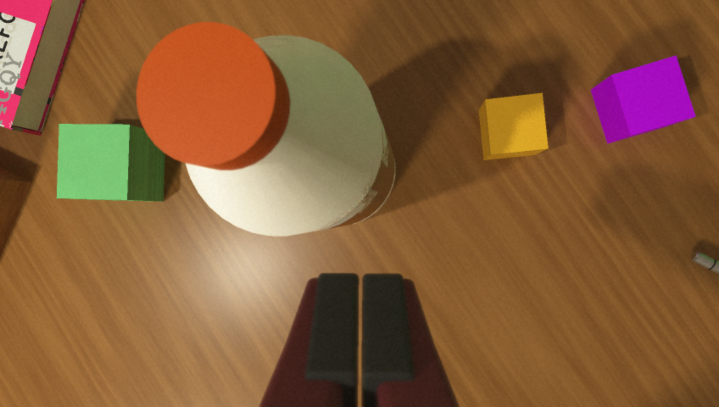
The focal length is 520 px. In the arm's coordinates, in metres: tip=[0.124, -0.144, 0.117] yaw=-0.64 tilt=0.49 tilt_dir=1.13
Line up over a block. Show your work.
Block: at (513, 126)
Where the gripper would land: (395, 251)
Offset right in the image ≈ 0.060 m
Offset up in the image ≈ 0.066 m
Image right, in the arm's axes = (cos(yaw), sin(yaw)) = (cos(-0.64), sin(-0.64)) = (0.802, -0.597)
Image up, in the arm's axes = (-sin(yaw), cos(yaw)) = (0.597, 0.802)
Move = offset right × image right + offset up × image up = 0.060 × (0.802, -0.597) + 0.066 × (0.597, 0.802) = (0.088, 0.017) m
Target = tip + move = (0.124, -0.144) + (0.088, 0.017) = (0.212, -0.127) m
Length of the move = √(0.088² + 0.017²) = 0.090 m
Lined up before the move (within 0.02 m)? 0.090 ≥ 0.02, so no
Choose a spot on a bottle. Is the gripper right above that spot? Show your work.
Bottle: at (245, 114)
Where the gripper would land: (395, 251)
Offset right in the image ≈ -0.025 m
Offset up in the image ≈ 0.041 m
Image right, in the arm's axes = (cos(yaw), sin(yaw)) = (cos(-0.64), sin(-0.64)) = (0.802, -0.597)
Image up, in the arm's axes = (-sin(yaw), cos(yaw)) = (0.597, 0.802)
Move = offset right × image right + offset up × image up = -0.025 × (0.802, -0.597) + 0.041 × (0.597, 0.802) = (0.004, 0.048) m
Target = tip + move = (0.124, -0.144) + (0.004, 0.048) = (0.128, -0.096) m
Length of the move = √(0.004² + 0.048²) = 0.048 m
Lined up (within 0.02 m)? 0.048 ≥ 0.02, so no
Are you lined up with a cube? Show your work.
Cube: at (642, 100)
Where the gripper would land: (395, 251)
Offset right in the image ≈ 0.120 m
Offset up in the image ≈ 0.077 m
Image right, in the arm's axes = (cos(yaw), sin(yaw)) = (cos(-0.64), sin(-0.64)) = (0.802, -0.597)
Image up, in the arm's axes = (-sin(yaw), cos(yaw)) = (0.597, 0.802)
Move = offset right × image right + offset up × image up = 0.120 × (0.802, -0.597) + 0.077 × (0.597, 0.802) = (0.142, -0.010) m
Target = tip + move = (0.124, -0.144) + (0.142, -0.010) = (0.266, -0.154) m
Length of the move = √(0.142² + (-0.010)²) = 0.142 m
Lined up (within 0.02 m)? 0.142 ≥ 0.02, so no
